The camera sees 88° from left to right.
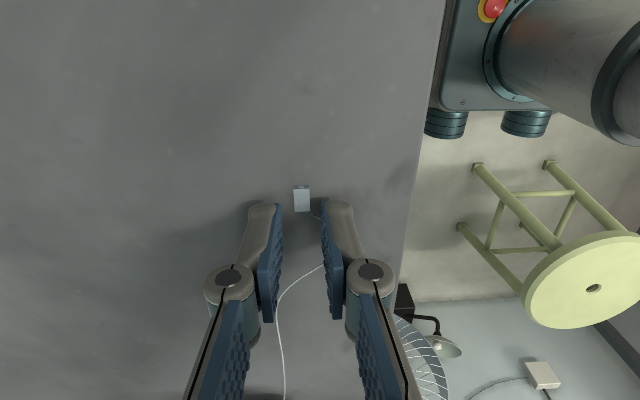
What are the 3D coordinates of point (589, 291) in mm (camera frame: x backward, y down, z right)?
(-859, 238, 700)

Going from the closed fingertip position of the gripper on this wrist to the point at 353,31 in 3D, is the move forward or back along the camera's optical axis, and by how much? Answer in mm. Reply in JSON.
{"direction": "back", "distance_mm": 19}

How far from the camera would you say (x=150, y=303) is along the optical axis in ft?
0.601

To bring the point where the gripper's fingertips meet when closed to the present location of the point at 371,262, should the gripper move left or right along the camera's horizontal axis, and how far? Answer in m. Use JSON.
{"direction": "right", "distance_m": 0.024}

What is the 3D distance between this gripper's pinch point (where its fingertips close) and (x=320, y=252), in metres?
0.038

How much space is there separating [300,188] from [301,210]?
0.012m

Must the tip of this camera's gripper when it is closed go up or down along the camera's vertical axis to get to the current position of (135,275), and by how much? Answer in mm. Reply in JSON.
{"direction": "down", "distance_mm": 21}

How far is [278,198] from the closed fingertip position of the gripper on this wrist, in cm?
2.8

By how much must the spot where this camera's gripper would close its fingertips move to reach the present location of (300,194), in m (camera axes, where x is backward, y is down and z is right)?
(-0.012, -0.021, -0.001)

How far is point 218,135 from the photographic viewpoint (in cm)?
13.3

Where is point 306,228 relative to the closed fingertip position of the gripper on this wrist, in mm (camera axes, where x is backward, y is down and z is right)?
(-27, -4, 1)

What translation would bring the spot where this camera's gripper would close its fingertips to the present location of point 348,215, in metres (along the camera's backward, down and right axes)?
(0.003, -0.012, 0.019)

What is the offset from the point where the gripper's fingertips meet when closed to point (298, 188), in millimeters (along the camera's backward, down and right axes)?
(-11, -23, -2)

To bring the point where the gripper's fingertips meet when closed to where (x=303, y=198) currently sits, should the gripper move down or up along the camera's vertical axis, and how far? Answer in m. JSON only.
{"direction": "up", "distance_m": 0.019}

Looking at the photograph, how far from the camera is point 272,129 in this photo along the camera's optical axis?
0.133 meters

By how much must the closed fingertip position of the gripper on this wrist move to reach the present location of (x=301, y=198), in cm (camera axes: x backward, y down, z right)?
(-1.3, -1.9, -0.1)

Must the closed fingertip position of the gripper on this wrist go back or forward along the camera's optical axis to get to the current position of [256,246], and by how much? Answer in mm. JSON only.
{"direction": "back", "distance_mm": 22}

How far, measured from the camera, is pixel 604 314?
2.963ft
